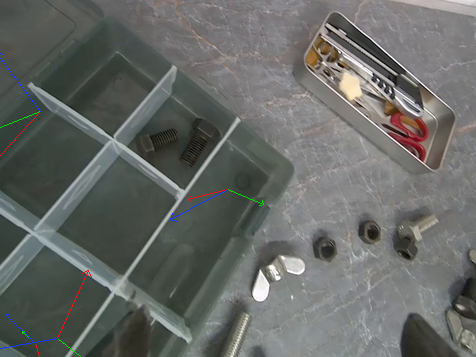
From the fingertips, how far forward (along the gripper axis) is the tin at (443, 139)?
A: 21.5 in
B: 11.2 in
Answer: B
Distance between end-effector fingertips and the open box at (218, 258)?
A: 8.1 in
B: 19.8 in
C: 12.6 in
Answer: A
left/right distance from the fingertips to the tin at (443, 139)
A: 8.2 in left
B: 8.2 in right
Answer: B
